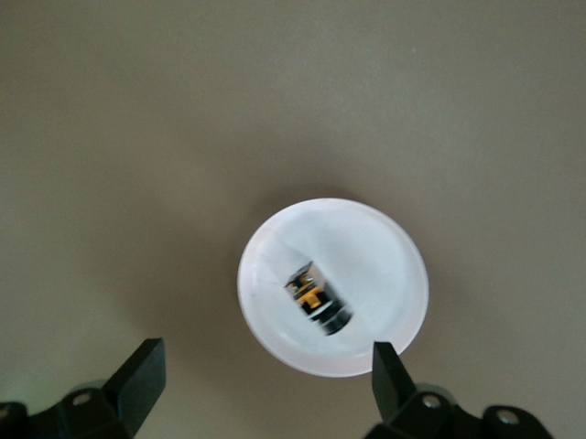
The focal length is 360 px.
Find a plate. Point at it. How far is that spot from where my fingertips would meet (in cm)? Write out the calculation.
Where the fingertips would meet: at (271, 349), depth ≈ 16.4 cm
Plate: at (373, 265), depth ≈ 34.8 cm
Ahead = object depth - fingertip depth = 34.8 - 16.4 = 18.4 cm
Right of the fingertips ≈ 8.7 cm
Down from the fingertips ≈ -1.6 cm
Total distance = sqrt(ahead^2 + right^2 + down^2) = sqrt(18.4^2 + 8.7^2 + (-1.6)^2) = 20.4 cm
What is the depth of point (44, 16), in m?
0.365
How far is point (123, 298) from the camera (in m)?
0.414
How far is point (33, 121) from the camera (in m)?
0.391
